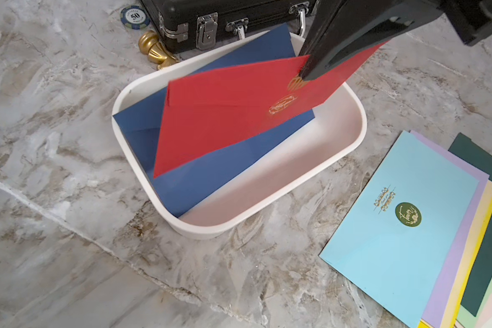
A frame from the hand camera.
Suppose a radar at the camera lens pinged once. Would the echo off the red envelope at pixel (223, 125) arrive before the echo off the gold chess knight at pixel (156, 53)?
A) no
B) yes
=> B
With pixel columns counted from the left edge, is the centre column minus the round green seal at pixel (407, 214)'s column negative or positive?
A) negative
B) positive
=> A
Of the two ends of the x-interval covering the red envelope at pixel (223, 125) and the poker chip at pixel (135, 18), which, left or right, is set by the red envelope at pixel (223, 125)?
A) left
B) right
=> B
If I want a cropped picture showing the navy envelope at pixel (206, 187) without the light blue envelope at pixel (397, 244), should I cut from the right or left side?
A) left
B) right
=> B
Putting the round green seal at pixel (407, 214) and the poker chip at pixel (135, 18) in a lunchbox without changing their sideways order in the image, on which side does the round green seal at pixel (407, 214) end up: left or right?
A) left
B) right
=> B
Were the light blue envelope at pixel (397, 244) exchanged with an item placed at the very middle of the picture, in which direction, right or left, would the light blue envelope at pixel (397, 244) be carried?
A) left
B) right
=> A
